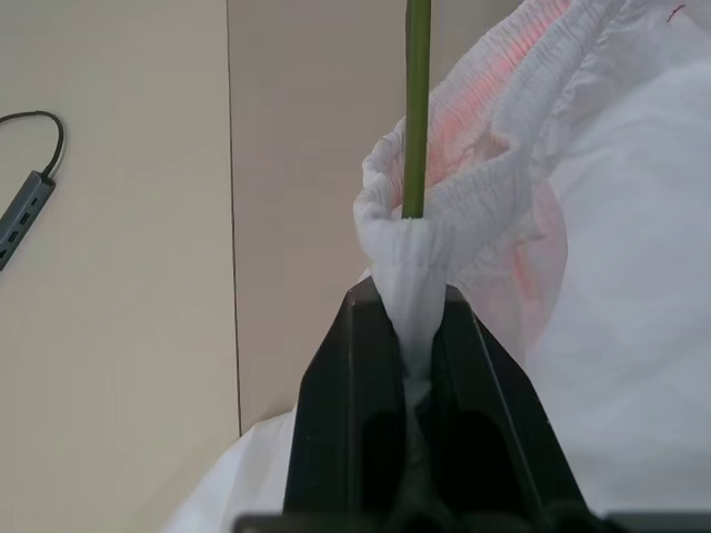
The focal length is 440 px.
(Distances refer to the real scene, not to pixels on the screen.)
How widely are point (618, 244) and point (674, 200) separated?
3.4 centimetres

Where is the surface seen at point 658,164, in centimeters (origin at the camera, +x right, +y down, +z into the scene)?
(14.8, -5.0, 21.2)

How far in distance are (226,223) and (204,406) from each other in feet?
0.428

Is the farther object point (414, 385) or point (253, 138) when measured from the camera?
point (253, 138)

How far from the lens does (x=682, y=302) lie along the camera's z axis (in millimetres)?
193

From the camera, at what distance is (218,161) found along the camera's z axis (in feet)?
1.139

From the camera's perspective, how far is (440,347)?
0.219 ft

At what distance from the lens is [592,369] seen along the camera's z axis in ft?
0.643

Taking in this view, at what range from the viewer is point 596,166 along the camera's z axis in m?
0.219

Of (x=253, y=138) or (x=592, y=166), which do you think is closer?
(x=592, y=166)

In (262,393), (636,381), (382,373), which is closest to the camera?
(382,373)

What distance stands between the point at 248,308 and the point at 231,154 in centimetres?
12.8

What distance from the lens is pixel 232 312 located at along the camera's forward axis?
300 millimetres

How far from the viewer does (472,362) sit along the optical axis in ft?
0.208

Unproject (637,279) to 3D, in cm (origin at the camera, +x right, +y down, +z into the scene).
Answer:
(13.1, 0.6, 20.1)

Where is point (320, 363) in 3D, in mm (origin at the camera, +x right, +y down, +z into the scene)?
(-5, 14, 64)

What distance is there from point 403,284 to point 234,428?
24.3cm

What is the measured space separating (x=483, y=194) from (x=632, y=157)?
17.0 cm

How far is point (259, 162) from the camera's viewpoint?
1.079 feet

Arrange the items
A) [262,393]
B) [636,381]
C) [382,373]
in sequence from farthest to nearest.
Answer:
[262,393] > [636,381] > [382,373]

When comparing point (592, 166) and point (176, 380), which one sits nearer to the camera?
point (592, 166)

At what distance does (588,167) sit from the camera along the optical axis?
0.220 meters

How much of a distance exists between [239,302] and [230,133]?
0.142m
